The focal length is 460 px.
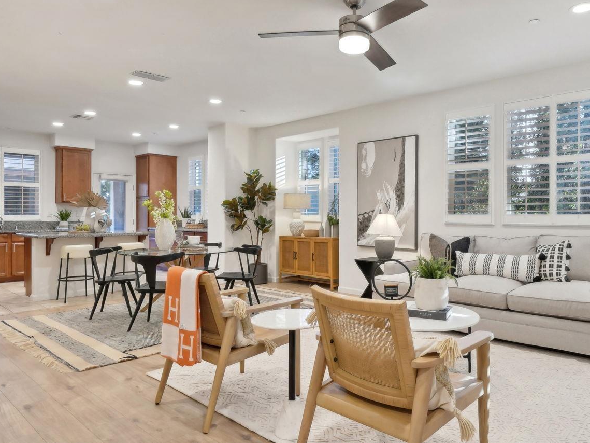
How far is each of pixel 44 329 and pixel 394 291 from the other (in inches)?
142

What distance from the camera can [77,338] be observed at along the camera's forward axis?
4.47m

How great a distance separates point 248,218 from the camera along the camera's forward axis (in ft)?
26.4

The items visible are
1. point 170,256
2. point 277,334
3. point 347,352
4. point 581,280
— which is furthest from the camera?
point 170,256

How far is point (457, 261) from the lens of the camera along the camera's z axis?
4.66 metres

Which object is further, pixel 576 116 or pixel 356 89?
pixel 356 89

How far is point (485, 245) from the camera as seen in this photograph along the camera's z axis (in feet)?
15.3

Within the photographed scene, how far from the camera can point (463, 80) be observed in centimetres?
495

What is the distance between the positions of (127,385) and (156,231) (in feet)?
6.18

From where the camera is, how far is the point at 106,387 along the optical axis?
3266 mm

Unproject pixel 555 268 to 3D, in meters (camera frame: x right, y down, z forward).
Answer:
(2.42, 0.43, 3.94)

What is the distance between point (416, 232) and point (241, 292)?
130 inches

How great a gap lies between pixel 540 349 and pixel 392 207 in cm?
269

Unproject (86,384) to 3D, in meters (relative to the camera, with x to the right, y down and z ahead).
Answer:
(-1.38, 1.11, 3.33)

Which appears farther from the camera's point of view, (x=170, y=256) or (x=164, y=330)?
(x=170, y=256)

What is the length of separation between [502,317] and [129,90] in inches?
197

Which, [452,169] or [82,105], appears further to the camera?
[82,105]

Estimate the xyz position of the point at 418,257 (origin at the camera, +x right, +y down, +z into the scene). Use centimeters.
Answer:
(79, 23, 280)

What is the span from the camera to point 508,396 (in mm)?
2745

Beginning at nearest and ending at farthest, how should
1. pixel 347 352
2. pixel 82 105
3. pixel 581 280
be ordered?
pixel 347 352
pixel 581 280
pixel 82 105

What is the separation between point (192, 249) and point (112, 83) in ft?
7.26

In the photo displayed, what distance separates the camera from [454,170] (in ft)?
17.3

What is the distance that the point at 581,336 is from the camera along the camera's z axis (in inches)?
131
